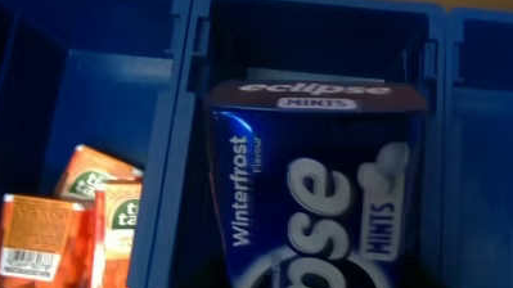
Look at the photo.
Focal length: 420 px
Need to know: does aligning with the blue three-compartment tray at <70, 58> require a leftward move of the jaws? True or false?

true

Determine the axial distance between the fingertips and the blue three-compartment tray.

5.3 in

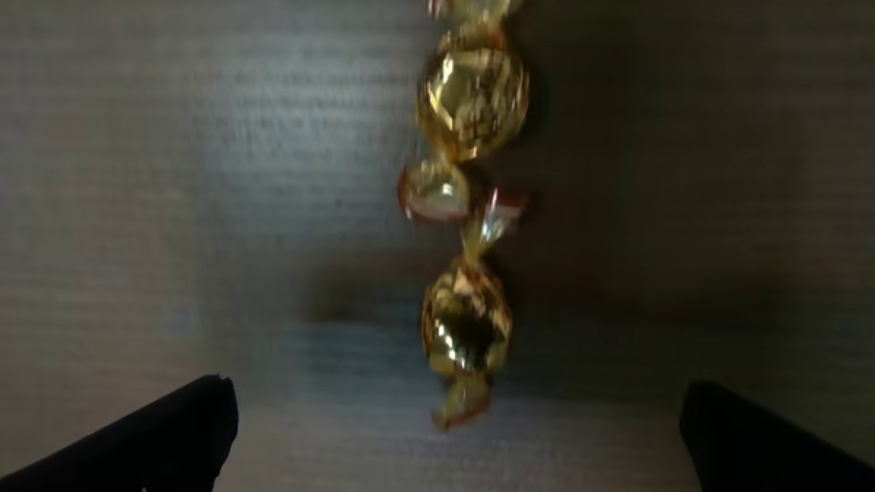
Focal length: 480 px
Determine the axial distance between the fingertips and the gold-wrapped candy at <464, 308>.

0.4 in

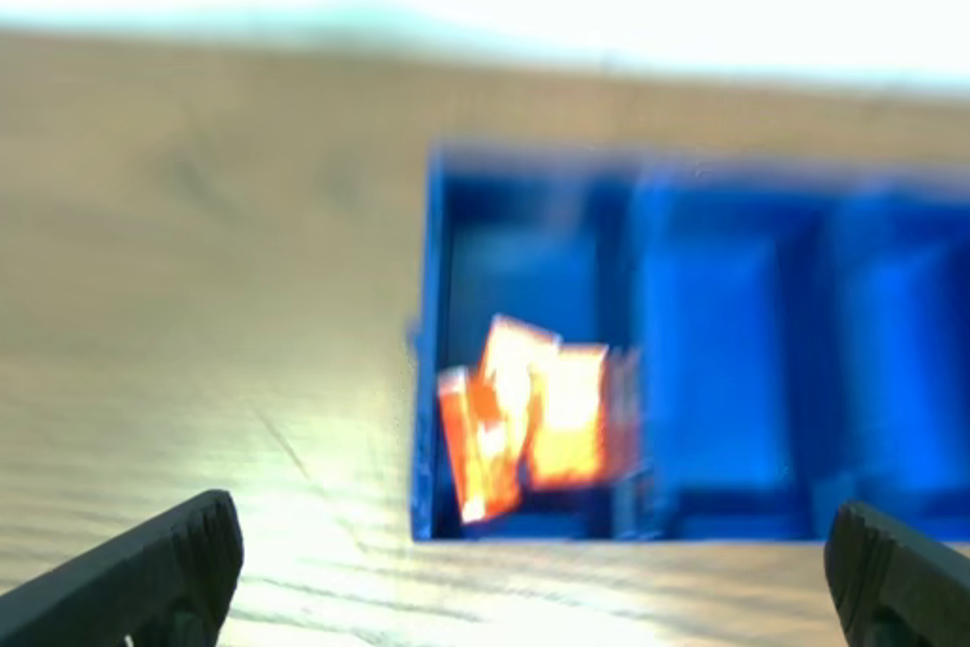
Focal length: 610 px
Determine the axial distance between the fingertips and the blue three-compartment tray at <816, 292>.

8.5 in

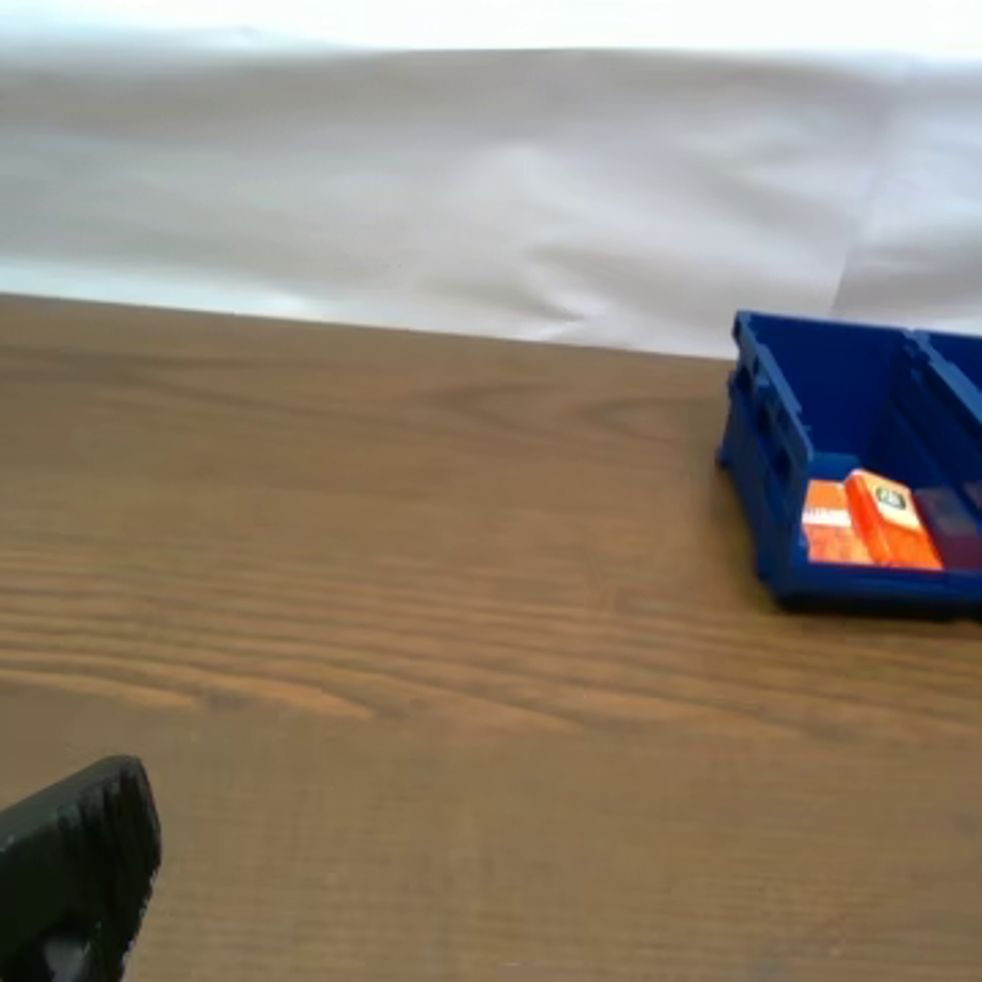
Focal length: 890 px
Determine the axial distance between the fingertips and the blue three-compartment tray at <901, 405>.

14.7 in

